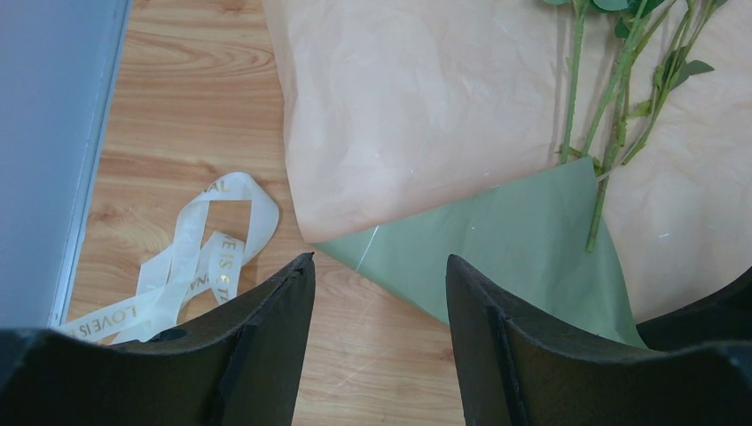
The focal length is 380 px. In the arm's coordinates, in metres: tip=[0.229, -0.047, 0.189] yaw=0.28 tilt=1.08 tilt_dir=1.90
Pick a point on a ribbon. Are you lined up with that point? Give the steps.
Ribbon: at (209, 248)
Where the gripper would land if lowered straight down: (396, 276)
Offset right in the image: about -0.154 m
Offset up in the image: about 0.021 m
Image right, in the arm's axes = (cos(yaw), sin(yaw)) = (cos(0.28), sin(0.28)) = (0.961, 0.276)
Image up, in the arm's axes = (-sin(yaw), cos(yaw)) = (-0.276, 0.961)
Move = offset right * image right + offset up * image up = -0.154 * (0.961, 0.276) + 0.021 * (-0.276, 0.961) = (-0.154, -0.022) m
Target = tip + move = (0.229, -0.047) + (-0.154, -0.022) = (0.075, -0.069) m
Length of the move = sqrt((-0.154)^2 + (-0.022)^2) = 0.156 m
Lined up (within 0.02 m)? 0.156 >= 0.02, so no
